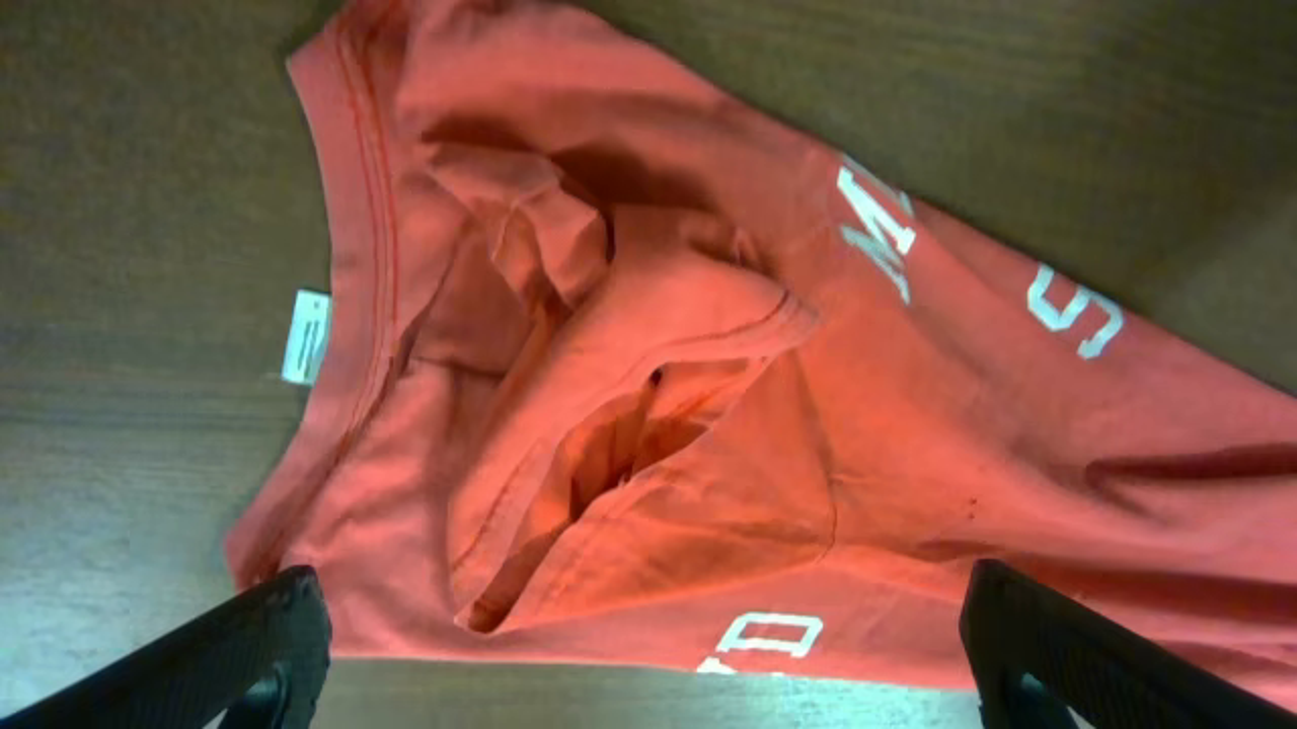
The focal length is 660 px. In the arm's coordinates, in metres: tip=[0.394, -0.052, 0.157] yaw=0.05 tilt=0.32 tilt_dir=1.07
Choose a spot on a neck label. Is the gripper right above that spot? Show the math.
Neck label: pixel (304, 333)
Going straight down, the gripper lands at: (581, 399)
Gap right in the image ≈ -0.096 m
Gap up in the image ≈ 0.018 m
Image right, in the arm's axes = (cos(yaw), sin(yaw)) = (cos(0.05), sin(0.05)) = (0.999, 0.050)
Image up, in the arm's axes = (-sin(yaw), cos(yaw)) = (-0.050, 0.999)
Move = gap right * image right + gap up * image up = -0.096 * (0.999, 0.050) + 0.018 * (-0.050, 0.999) = (-0.097, 0.013) m
New position = tip + move = (0.394, -0.052) + (-0.097, 0.013) = (0.297, -0.039) m
Distance to move = sqrt((-0.097)^2 + 0.013^2) = 0.098 m
Lined up (within 0.02 m)? 0.098 >= 0.02, so no
